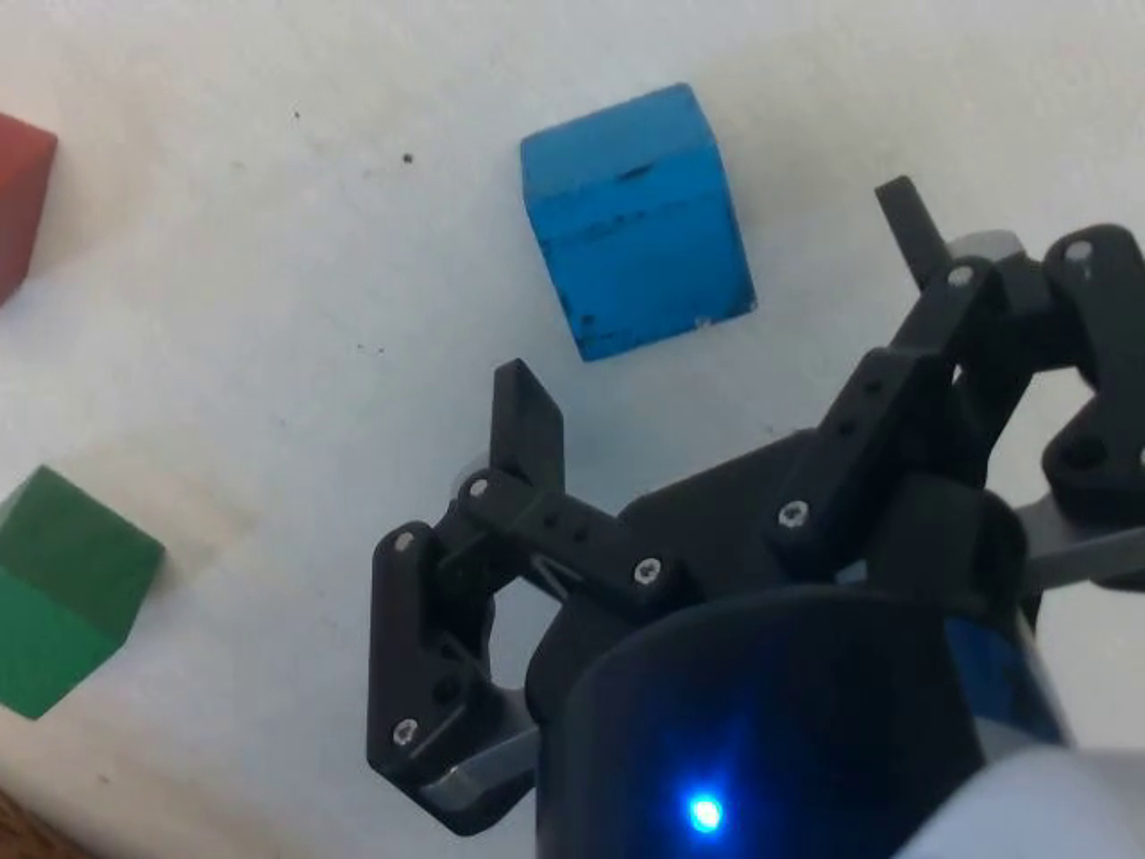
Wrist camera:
Prompt: Tell me the distance from the camera to the blue cube.
Response: 26.4 centimeters

Prompt: Would a 10 centimeters slot accommodate the blue cube widthwise? True or false?
Response: true

